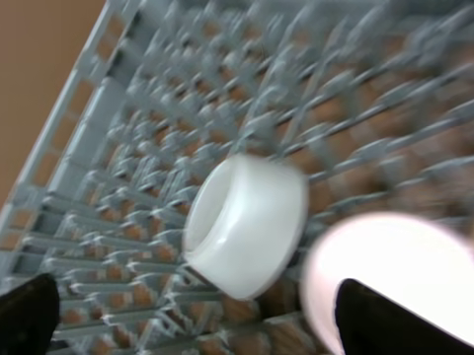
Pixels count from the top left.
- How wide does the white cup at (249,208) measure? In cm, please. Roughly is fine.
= 9
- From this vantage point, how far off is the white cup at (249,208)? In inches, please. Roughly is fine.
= 9
